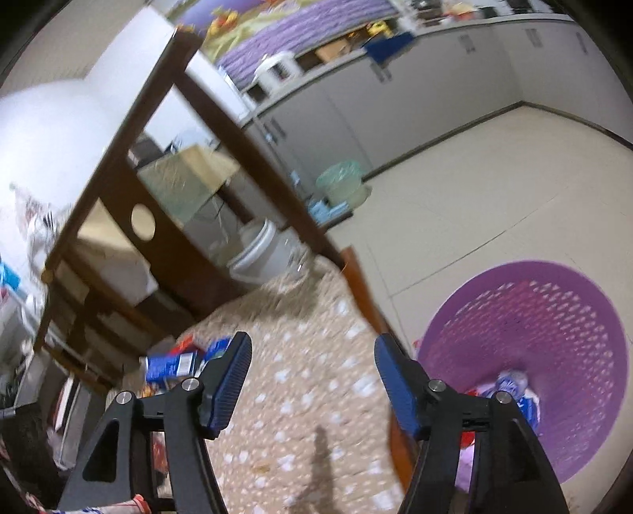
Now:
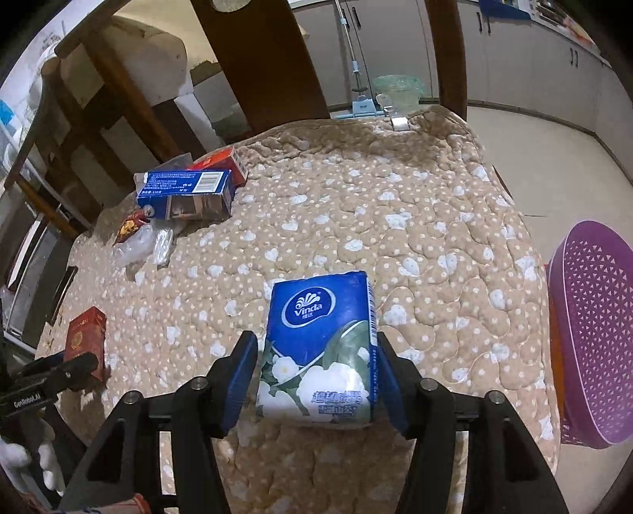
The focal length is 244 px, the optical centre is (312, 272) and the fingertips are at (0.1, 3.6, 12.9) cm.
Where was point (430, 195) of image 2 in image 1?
[304, 346]
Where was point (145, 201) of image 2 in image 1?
[151, 380]
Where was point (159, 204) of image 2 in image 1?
[160, 382]
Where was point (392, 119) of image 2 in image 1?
[291, 271]
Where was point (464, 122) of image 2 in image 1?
[329, 260]
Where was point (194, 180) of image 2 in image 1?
[176, 364]
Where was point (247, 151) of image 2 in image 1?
[205, 331]
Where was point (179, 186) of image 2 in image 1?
[168, 369]
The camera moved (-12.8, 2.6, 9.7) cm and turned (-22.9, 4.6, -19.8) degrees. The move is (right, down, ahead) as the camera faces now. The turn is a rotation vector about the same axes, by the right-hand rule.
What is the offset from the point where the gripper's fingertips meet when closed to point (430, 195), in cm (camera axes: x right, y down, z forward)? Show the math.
Match in image 1: (304, 346)
Lens distortion: too large to triangulate
Depth by eye ≈ 16.6 cm
Right of the camera ≈ 9.1 cm
Down from the camera ≈ -6.0 cm
Offset = (right, down, depth) - fingertips = (9.1, -6.0, 16.6) - (0.1, 3.6, 12.9) = (9.0, -9.6, 3.7) cm
Between the fingers? no
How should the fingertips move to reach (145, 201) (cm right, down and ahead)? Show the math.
Match in image 1: (151, 380)
Lens distortion: too large to triangulate
Depth by eye ≈ 19.7 cm
Right of the camera ≈ -16.8 cm
Down from the camera ≈ -7.2 cm
Offset = (right, down, depth) - fingertips = (-16.8, -7.2, 19.7) - (0.1, 3.6, 12.9) = (-16.9, -10.8, 6.8) cm
Between the fingers? no
